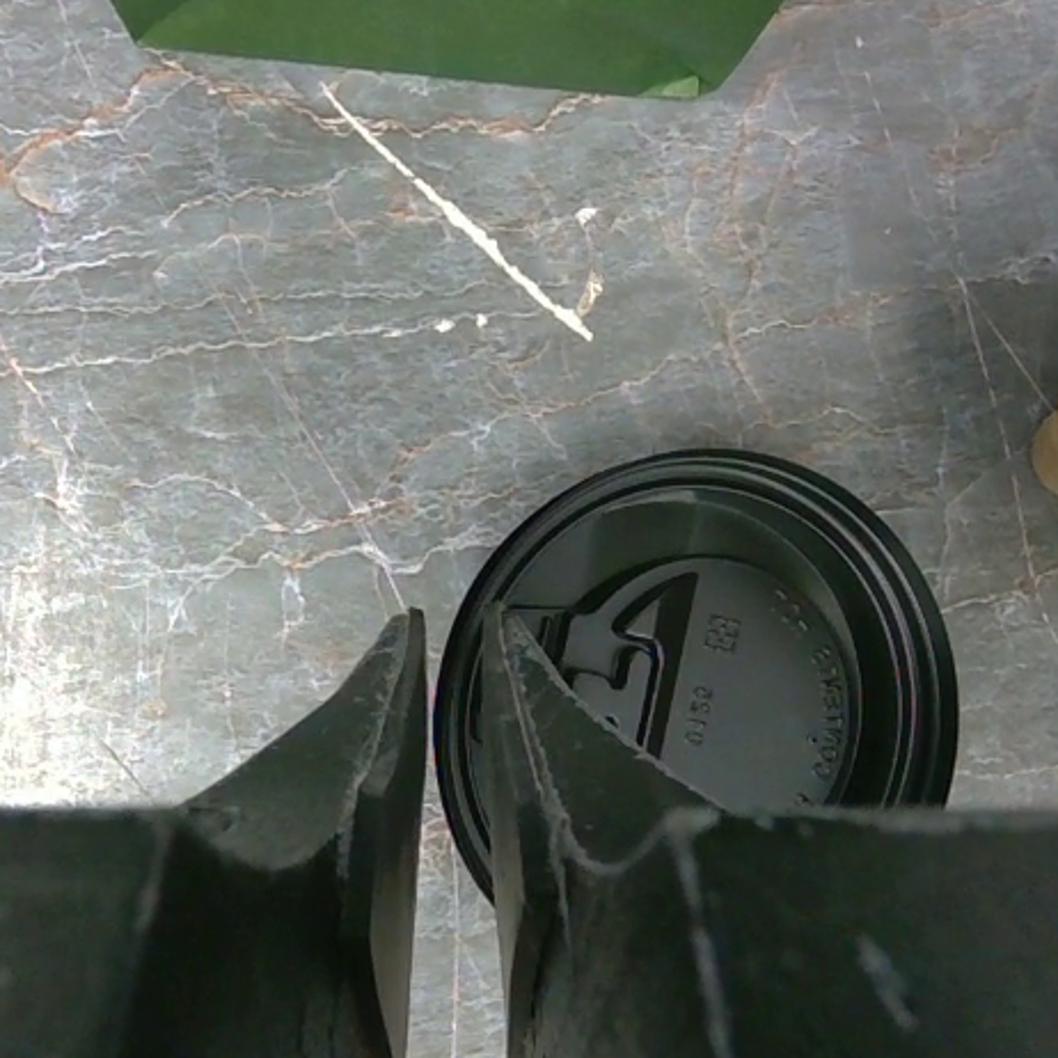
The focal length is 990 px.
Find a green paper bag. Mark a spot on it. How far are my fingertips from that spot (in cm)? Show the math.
Where the fingertips would meet: at (454, 634), depth ≈ 15.0 cm
Green paper bag: at (642, 33), depth ≈ 16.6 cm
Ahead = object depth - fingertip depth = 16.6 - 15.0 = 1.6 cm
Right of the fingertips ≈ 3.2 cm
Down from the fingertips ≈ -9.9 cm
Distance = √(ahead² + right² + down²) = √(1.6² + 3.2² + (-9.9)²) = 10.5 cm
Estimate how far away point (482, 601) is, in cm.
17.1
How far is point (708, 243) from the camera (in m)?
0.19
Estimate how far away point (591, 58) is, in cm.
17.6
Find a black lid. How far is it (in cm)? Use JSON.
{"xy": [715, 587], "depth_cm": 17.7}
